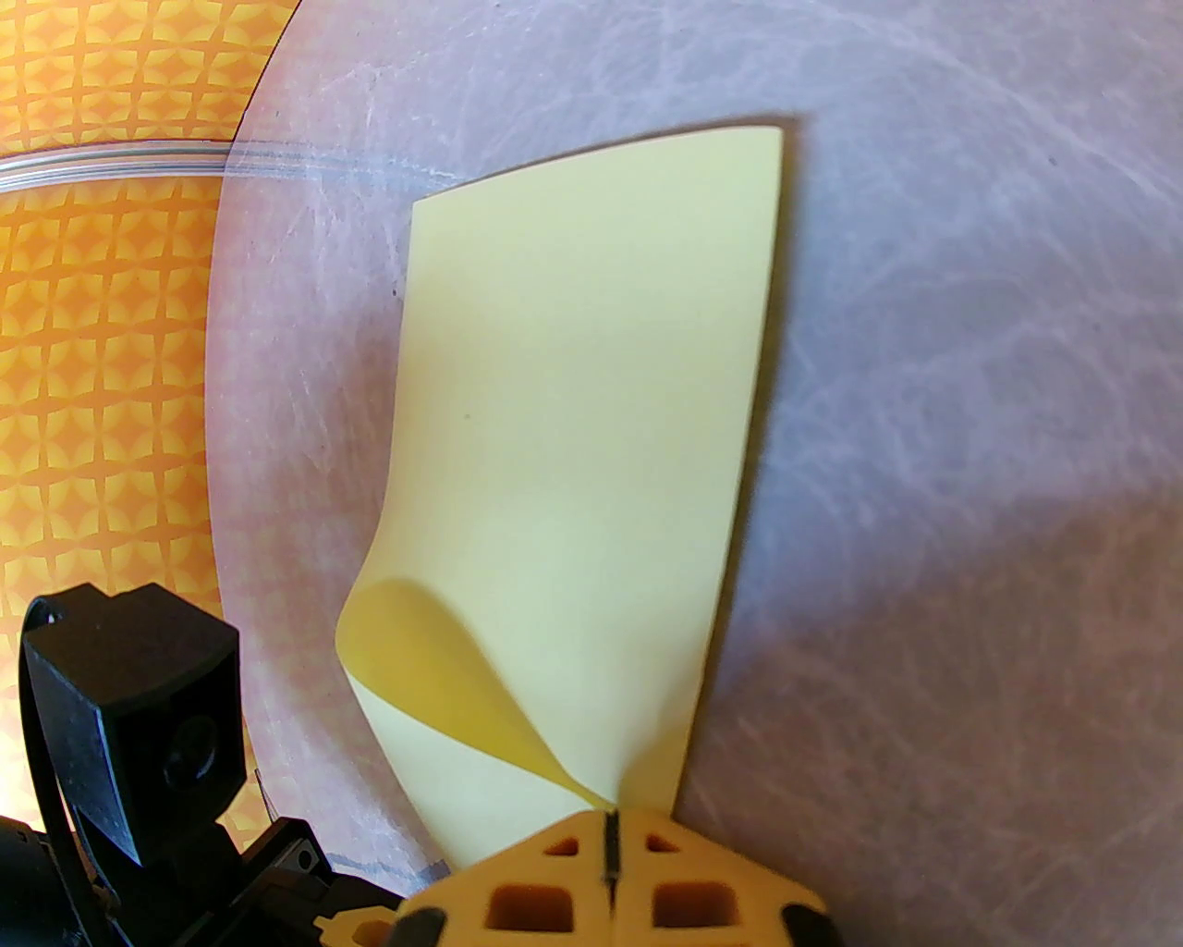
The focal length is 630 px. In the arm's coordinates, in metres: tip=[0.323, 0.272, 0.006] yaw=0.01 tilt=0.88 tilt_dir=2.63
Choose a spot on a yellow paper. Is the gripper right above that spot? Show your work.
Yellow paper: at (523, 633)
Spot straight below the gripper: (630, 809)
Gap right in the image ≈ -0.022 m
Gap up in the image ≈ 0.027 m
Image right, in the arm's axes = (cos(yaw), sin(yaw)) = (cos(0.01), sin(0.01)) = (1.000, 0.010)
Image up, in the arm's axes = (-sin(yaw), cos(yaw)) = (-0.010, 1.000)
Move = gap right × image right + gap up × image up = -0.022 × (1.000, 0.010) + 0.027 × (-0.010, 1.000) = (-0.022, 0.027) m
Target = tip + move = (0.323, 0.272) + (-0.022, 0.027) = (0.301, 0.299) m
Distance to move = √((-0.022)² + 0.027²) = 0.035 m
Lined up (within 0.02 m)? 0.035 ≥ 0.02, so no
